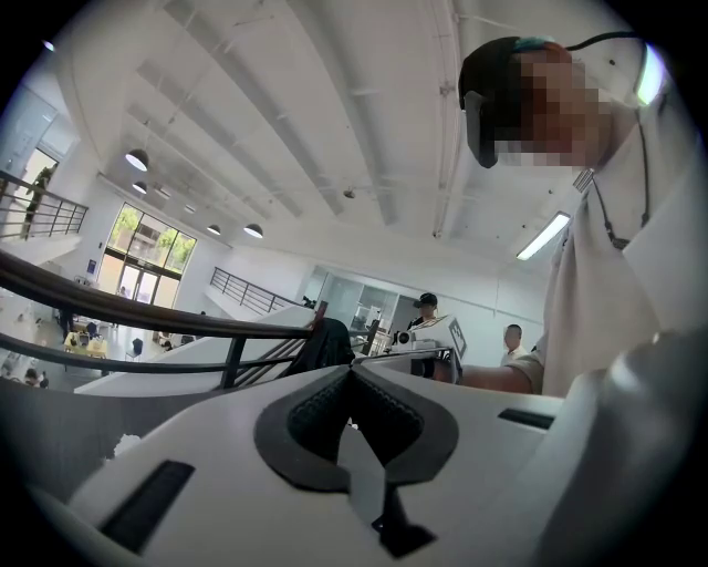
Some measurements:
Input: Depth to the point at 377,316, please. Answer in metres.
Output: 4.647m
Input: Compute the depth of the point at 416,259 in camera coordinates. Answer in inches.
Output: 133.2in
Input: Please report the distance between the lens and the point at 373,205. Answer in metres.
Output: 3.287m
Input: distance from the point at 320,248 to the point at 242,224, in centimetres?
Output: 330.6cm
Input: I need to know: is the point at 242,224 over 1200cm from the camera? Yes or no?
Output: no
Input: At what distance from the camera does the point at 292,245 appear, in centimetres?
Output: 447.4cm
